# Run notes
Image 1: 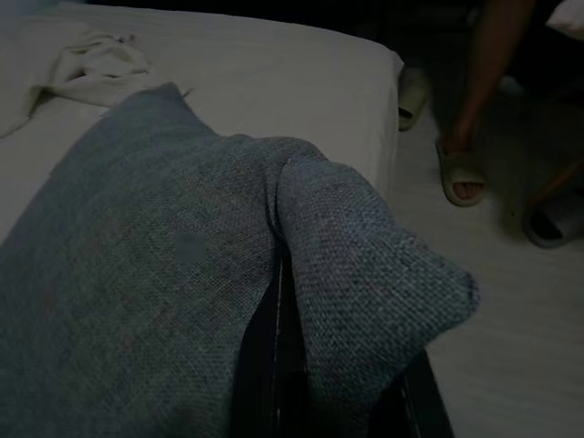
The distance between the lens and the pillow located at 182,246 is 4.2 in.
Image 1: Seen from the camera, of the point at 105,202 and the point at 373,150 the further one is the point at 373,150.
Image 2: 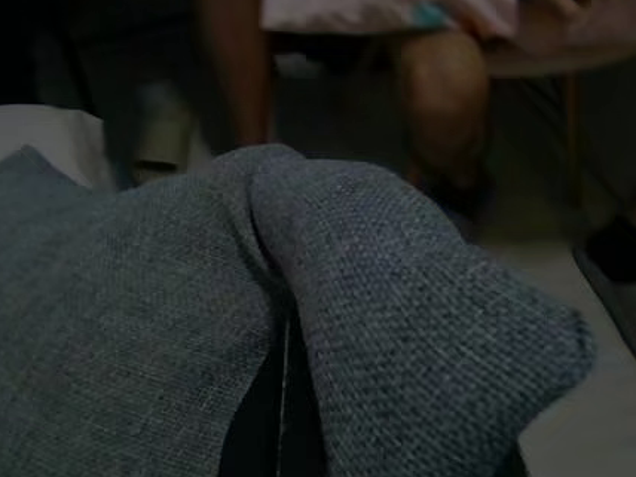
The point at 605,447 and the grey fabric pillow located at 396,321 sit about 37.3 in from each other.
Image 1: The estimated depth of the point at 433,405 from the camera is 2.4 in.
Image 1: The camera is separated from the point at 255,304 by 3.7 in.
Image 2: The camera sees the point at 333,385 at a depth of 2.6 in.
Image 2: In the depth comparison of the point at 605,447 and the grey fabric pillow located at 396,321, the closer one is the grey fabric pillow located at 396,321.
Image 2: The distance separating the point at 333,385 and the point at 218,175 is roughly 2.8 in.
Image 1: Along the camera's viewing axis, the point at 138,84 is 27.2 in out.
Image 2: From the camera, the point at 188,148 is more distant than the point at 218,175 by 41.9 in.
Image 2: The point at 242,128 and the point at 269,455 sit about 38.9 in from each other.
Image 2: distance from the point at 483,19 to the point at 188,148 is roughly 27.6 in
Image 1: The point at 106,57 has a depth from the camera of 28.2 in.
